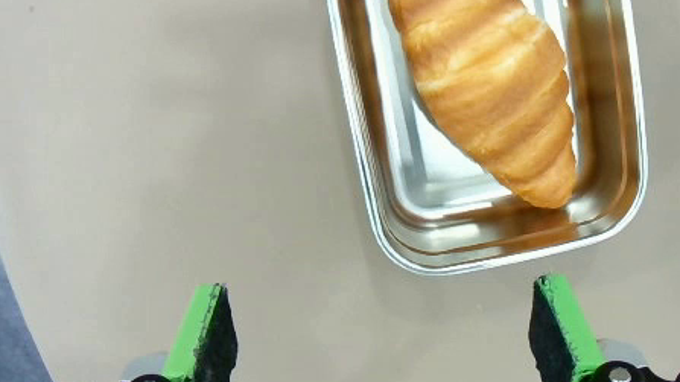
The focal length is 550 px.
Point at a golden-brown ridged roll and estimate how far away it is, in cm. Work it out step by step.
Position in the image: (486, 61)
Endpoints: (422, 97), (561, 48)
Size in pixels = √((561 − 422)² + (97 − 48)²) = 147 px
Real size ≈ 7.1 cm
Depth = focal length × real size / size in pixels = 550 × 7.1 / 147 = 26.6 cm
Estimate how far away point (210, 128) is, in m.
0.28
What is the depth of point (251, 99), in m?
0.28
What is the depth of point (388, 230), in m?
0.28
